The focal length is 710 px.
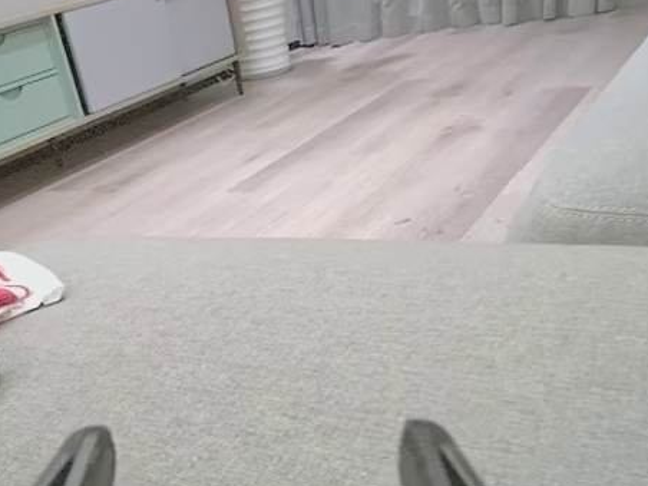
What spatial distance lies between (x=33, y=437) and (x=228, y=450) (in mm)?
98

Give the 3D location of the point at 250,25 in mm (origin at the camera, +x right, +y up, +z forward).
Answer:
(-342, 955, 3394)

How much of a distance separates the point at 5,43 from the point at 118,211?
2.220 feet

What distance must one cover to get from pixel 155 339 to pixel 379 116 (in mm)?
2128

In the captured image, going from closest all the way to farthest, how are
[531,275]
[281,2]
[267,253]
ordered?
[531,275] → [267,253] → [281,2]

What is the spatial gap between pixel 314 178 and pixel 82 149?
1235 millimetres

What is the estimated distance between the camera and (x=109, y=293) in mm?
443

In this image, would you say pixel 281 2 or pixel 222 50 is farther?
pixel 281 2

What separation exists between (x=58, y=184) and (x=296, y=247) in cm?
209.2

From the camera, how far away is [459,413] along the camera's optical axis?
263 mm

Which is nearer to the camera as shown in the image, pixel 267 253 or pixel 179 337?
pixel 179 337

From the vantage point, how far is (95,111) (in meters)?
2.508

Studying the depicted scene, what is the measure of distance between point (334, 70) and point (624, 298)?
314.1 centimetres

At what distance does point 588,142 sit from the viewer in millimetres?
679

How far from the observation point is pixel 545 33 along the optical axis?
10.796ft

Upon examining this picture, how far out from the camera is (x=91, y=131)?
3.038m

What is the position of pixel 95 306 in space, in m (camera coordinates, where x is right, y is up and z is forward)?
(-0.141, -0.037, 0.425)

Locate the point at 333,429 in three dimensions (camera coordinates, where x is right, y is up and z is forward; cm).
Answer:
(0.4, -7.1, 26.6)

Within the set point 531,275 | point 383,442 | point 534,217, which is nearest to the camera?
point 383,442

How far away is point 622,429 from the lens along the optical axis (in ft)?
0.795

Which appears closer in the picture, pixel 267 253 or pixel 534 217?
pixel 267 253

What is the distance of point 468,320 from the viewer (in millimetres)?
332

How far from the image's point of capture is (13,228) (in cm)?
200.2
